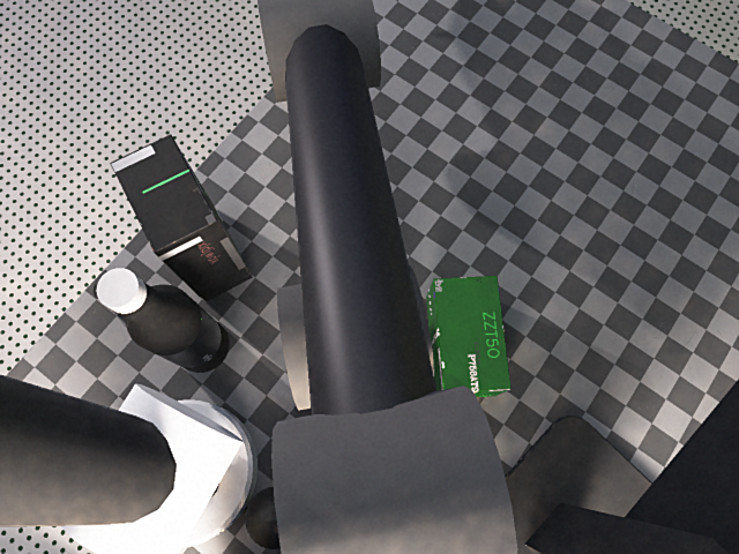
Prompt: In terms of depth, which comes first from the camera: pixel 307,142 or pixel 13,5?
A: pixel 307,142
B: pixel 13,5
Response: A

Prompt: What is the range offset of the bottle @ 165,321 behind pixel 8,466?
A: 186 millimeters
B: 402 millimeters
Response: A

Prompt: Relative to the camera, is pixel 387,488 farther off than pixel 498,349?
A: No
B: Yes
Response: A

Prompt: Give the depth of the box @ 468,335 relative to the camera.
A: 282 millimeters
B: 576 millimeters
Response: B

